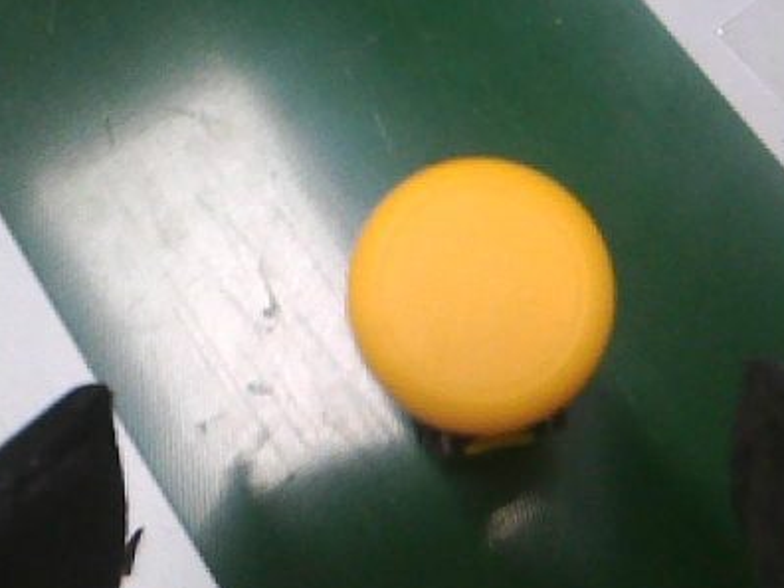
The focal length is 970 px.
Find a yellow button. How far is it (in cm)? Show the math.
Location: (480, 303)
Endpoints: (482, 159), (482, 434)
Size in pixels = 434 - 159 = 275 px
True size: about 3.9 cm
Depth = focal length * true size / size in pixels = 970 * 3.9 / 275 = 13.8 cm
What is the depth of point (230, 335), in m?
0.21
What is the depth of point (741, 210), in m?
0.21
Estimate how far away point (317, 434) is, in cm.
20.1
